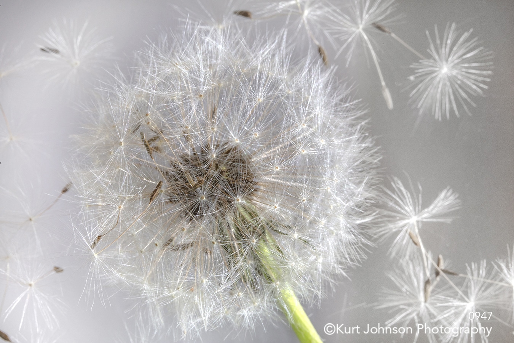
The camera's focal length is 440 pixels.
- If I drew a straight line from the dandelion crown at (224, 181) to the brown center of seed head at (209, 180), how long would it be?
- 0.2 cm
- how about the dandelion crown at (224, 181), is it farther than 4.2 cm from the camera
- Yep
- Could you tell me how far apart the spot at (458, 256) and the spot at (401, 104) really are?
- 2.8 cm
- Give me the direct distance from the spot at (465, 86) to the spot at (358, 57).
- 1.9 cm
